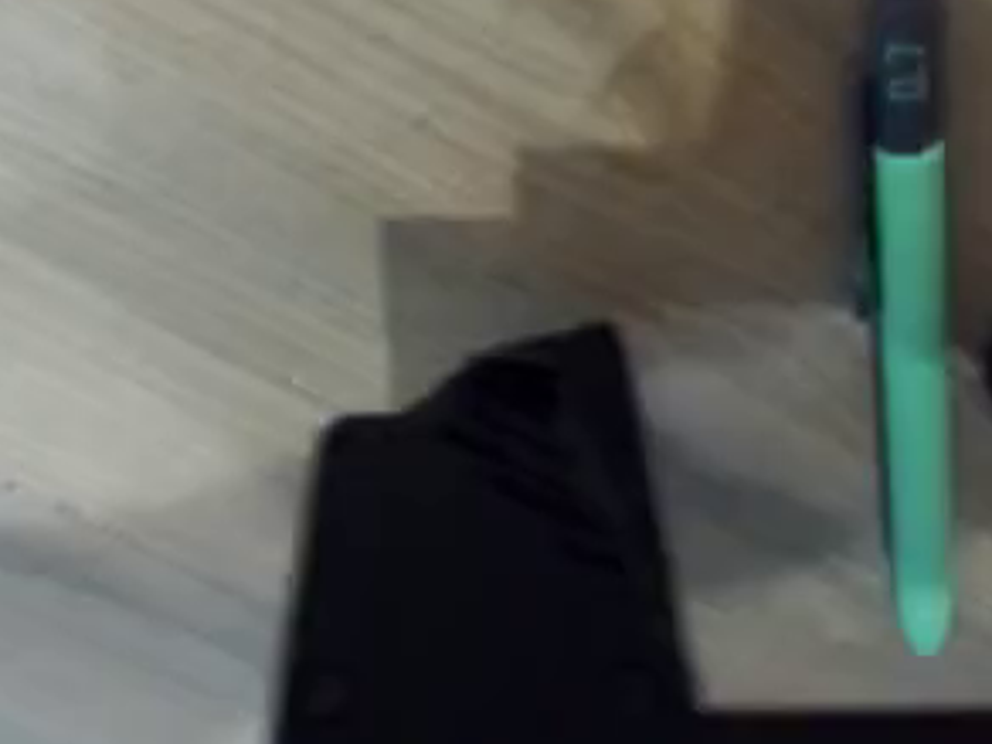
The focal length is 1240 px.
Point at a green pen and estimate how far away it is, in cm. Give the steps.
Location: (908, 348)
Opposite edges: (864, 286), (949, 284)
Size in pixels = √((949 - 864)² + (286 - 284)²) = 85 px
Physical size ≈ 1.3 cm
Depth = focal length × physical size / size in pixels = 1240 × 1.3 / 85 = 19.0 cm
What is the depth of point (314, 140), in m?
0.185
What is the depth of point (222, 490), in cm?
22.2
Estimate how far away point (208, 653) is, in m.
0.246
